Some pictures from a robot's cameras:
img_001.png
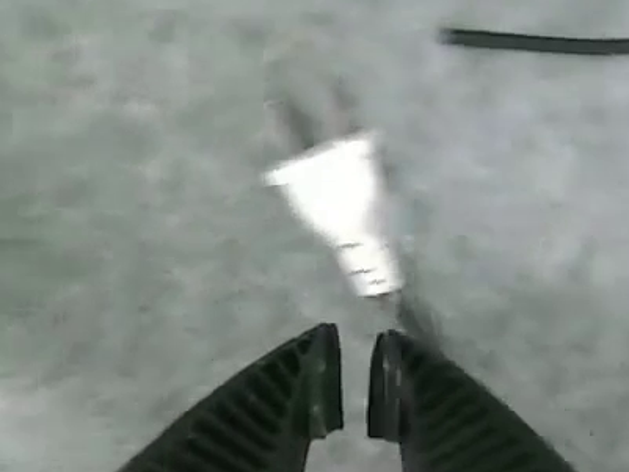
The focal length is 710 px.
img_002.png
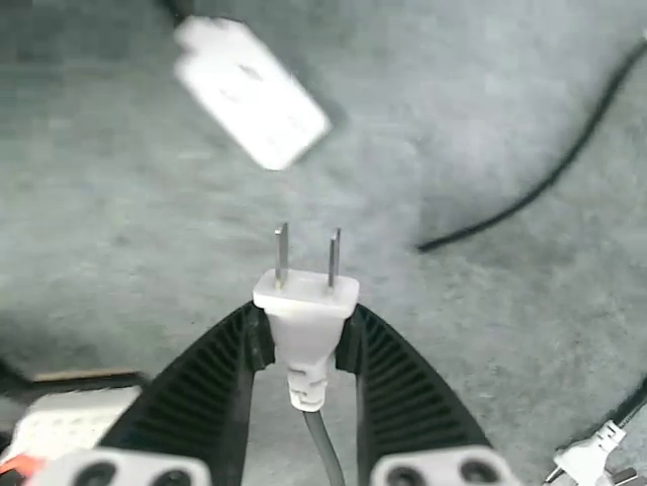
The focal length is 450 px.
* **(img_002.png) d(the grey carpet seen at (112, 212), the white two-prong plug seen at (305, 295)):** 13 cm
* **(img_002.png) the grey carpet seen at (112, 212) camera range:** 20 cm
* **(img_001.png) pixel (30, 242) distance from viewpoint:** 19 cm
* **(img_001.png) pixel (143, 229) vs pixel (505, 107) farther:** pixel (143, 229)
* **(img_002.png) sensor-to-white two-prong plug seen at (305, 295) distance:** 12 cm
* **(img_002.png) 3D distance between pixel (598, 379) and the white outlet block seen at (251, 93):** 23 cm
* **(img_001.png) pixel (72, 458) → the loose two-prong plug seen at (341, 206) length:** 12 cm
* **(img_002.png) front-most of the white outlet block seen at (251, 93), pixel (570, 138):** the white outlet block seen at (251, 93)
